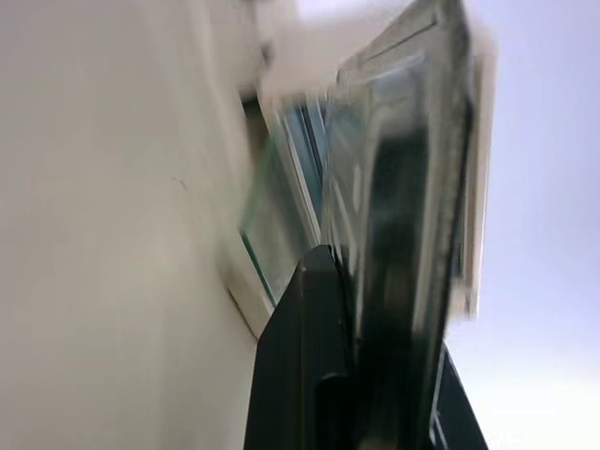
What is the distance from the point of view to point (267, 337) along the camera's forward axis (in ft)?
0.213

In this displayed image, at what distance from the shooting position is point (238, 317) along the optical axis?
0.797 feet

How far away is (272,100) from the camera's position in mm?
298

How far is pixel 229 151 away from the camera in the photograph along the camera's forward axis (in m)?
0.255

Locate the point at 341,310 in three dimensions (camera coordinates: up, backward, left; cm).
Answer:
(-1.5, -6.6, -0.7)

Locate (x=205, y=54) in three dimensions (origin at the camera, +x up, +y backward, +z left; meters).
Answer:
(0.106, -0.239, 0.058)

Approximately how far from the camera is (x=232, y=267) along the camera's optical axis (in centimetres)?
24.0

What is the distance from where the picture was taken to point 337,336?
0.204ft

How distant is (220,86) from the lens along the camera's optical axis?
25.3 cm

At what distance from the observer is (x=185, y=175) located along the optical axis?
8.01 inches

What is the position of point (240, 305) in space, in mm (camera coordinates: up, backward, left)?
(-51, -244, 37)

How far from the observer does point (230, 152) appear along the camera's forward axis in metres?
0.256

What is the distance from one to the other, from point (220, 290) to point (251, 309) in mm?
35
